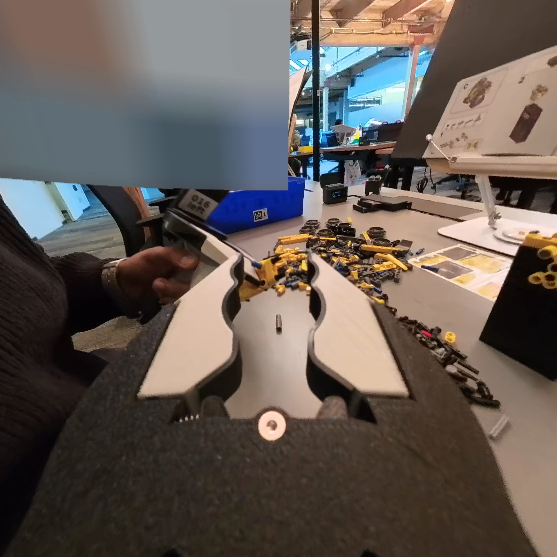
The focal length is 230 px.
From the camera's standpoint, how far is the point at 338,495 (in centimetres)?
4.2

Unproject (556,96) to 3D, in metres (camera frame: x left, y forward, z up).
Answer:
(-0.353, 0.297, 0.231)

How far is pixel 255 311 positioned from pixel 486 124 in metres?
0.454

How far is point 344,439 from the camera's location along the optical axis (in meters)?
0.050

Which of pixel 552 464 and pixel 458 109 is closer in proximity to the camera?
pixel 552 464

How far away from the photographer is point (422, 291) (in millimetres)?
320

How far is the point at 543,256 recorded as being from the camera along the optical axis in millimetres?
166

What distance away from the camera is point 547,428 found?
0.166 meters

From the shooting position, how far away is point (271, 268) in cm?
19.3

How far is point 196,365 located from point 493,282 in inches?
16.02

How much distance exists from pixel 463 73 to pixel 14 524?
746 millimetres

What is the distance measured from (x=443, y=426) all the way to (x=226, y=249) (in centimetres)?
18.8

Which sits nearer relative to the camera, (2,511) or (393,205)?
(2,511)

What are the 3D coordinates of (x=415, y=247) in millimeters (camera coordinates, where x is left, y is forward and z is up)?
(-258, 439, 58)

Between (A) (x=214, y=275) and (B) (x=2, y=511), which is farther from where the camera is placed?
(B) (x=2, y=511)

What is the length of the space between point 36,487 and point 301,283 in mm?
308

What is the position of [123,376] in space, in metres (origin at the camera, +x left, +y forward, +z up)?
(0.044, 0.066, -0.028)

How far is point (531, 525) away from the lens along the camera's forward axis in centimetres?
12.7

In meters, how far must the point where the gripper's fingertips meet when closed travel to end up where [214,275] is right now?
0.053

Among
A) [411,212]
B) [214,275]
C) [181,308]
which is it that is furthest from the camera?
[411,212]

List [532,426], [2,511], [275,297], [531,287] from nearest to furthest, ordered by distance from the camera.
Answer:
[2,511] → [532,426] → [531,287] → [275,297]

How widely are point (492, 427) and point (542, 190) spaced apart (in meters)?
3.775

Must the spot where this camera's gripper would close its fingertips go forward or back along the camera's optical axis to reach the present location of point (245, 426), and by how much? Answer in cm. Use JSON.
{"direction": "back", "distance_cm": 10.1}

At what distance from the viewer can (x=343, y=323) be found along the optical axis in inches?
3.33

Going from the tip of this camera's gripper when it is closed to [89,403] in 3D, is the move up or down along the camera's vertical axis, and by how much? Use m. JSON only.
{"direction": "down", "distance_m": 0.047}

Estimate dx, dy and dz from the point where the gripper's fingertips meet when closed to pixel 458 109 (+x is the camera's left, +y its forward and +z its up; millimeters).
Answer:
(-313, 253, 279)

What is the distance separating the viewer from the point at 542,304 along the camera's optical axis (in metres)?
0.185
